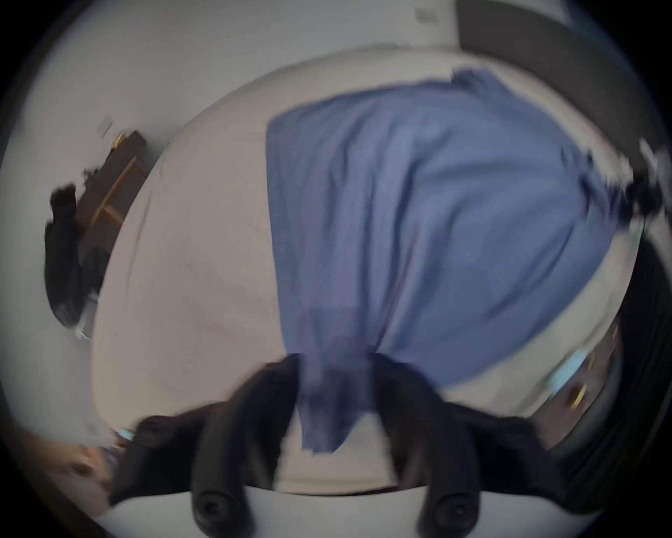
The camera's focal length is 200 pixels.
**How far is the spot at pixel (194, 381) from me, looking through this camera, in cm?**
15.2cm

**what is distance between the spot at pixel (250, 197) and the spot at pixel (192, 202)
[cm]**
14.7cm

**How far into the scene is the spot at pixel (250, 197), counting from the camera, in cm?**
23.0cm

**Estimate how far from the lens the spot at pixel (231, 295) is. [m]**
0.179m

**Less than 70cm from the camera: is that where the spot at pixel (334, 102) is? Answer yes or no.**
yes

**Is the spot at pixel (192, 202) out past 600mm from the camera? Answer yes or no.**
no

